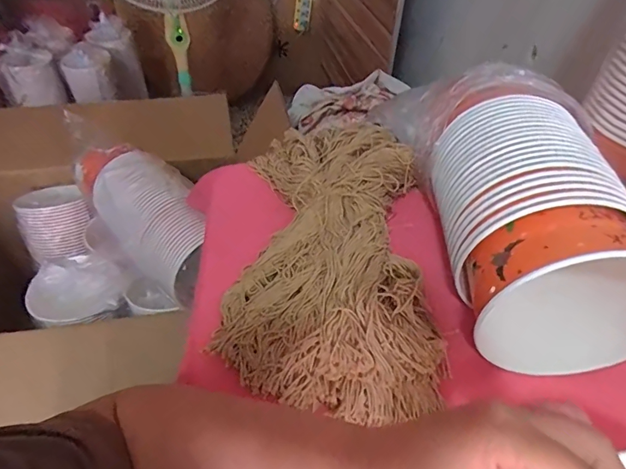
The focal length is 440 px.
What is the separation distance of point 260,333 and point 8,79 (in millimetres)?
1671

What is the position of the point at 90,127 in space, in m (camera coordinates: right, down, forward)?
(-0.479, -0.231, 0.938)

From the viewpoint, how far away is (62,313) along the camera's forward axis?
845 mm

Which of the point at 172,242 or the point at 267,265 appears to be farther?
the point at 172,242

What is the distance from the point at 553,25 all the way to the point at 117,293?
980mm

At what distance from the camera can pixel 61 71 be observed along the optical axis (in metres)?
1.58

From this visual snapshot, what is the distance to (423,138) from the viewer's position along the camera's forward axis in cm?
54.7

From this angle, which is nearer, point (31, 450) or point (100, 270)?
point (31, 450)

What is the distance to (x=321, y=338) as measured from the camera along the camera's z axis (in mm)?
387

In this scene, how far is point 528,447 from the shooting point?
17.7cm

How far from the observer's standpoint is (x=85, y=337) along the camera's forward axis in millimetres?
817

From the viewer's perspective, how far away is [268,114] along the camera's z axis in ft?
3.60

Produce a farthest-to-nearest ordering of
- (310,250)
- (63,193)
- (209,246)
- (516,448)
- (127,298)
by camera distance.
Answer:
(63,193), (127,298), (209,246), (310,250), (516,448)

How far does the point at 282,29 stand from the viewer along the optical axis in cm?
228.1

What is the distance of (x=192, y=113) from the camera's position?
1343 mm

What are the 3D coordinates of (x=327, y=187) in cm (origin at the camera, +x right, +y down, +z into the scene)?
(1.7, -5.3, 49.6)

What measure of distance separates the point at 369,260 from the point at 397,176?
7.16 inches

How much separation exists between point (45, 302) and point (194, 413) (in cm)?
68.9

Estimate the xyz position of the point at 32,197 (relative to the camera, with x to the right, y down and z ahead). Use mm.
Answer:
(-704, -92, 1095)

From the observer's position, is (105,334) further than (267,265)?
Yes

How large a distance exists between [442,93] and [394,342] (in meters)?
0.33

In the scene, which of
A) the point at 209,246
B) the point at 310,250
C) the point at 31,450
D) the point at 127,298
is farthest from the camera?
the point at 127,298

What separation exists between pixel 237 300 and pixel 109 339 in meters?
0.52
